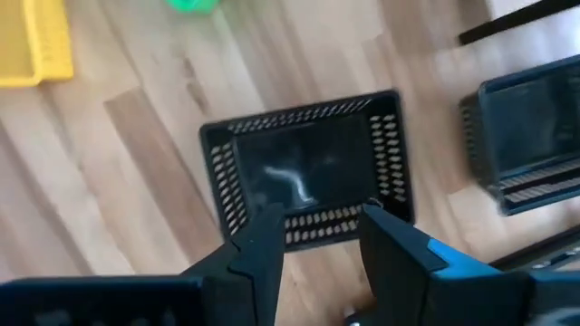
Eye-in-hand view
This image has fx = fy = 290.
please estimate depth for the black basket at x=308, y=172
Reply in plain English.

The black basket at x=308, y=172 has a depth from the camera of 0.281 metres.

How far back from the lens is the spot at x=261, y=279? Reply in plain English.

As far as I can tell, the spot at x=261, y=279 is 0.064 metres from the camera.

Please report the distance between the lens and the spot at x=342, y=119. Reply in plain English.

The range from the camera to the spot at x=342, y=119 is 0.275 metres.

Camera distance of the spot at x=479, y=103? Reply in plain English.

The distance from the camera to the spot at x=479, y=103 is 0.239 metres.

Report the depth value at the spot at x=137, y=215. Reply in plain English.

The range from the camera to the spot at x=137, y=215 is 0.279 metres.

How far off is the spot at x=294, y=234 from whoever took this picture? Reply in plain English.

The scene depth at the spot at x=294, y=234 is 0.253 metres.

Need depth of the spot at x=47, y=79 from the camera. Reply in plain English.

The camera's distance to the spot at x=47, y=79 comes out to 0.217 metres.

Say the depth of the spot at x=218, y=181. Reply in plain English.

From the lens, the spot at x=218, y=181 is about 0.231 metres away.

